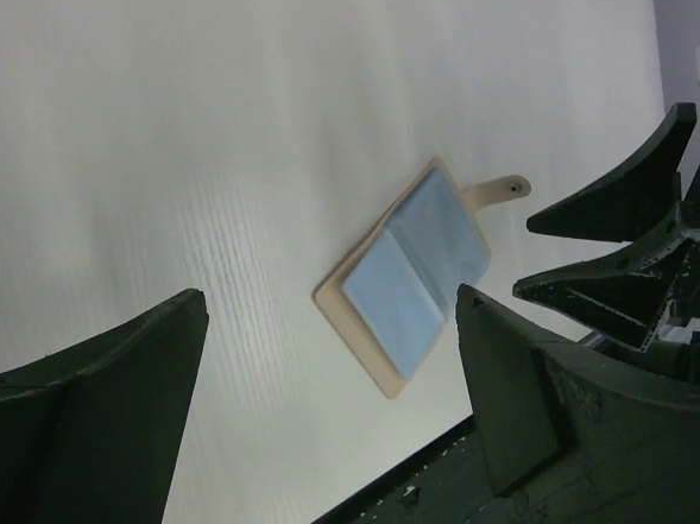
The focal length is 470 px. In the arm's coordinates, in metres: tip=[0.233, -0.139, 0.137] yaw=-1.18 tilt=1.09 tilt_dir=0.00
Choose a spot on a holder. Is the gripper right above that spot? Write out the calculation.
Holder: pixel (409, 281)
Going straight down, the gripper lands at: (194, 292)
Offset right in the image ≈ 0.156 m
Offset up in the image ≈ 0.006 m
Image right, in the arm's axes = (cos(yaw), sin(yaw)) = (cos(-1.18), sin(-1.18)) = (0.381, -0.925)
Image up, in the arm's axes = (-sin(yaw), cos(yaw)) = (0.925, 0.381)
Move = offset right · image right + offset up · image up = 0.156 · (0.381, -0.925) + 0.006 · (0.925, 0.381) = (0.065, -0.142) m
Target = tip + move = (0.233, -0.139) + (0.065, -0.142) = (0.298, -0.281) m
Distance to move = √(0.065² + (-0.142)²) = 0.156 m
Lined up (within 0.02 m)? 0.156 ≥ 0.02, so no
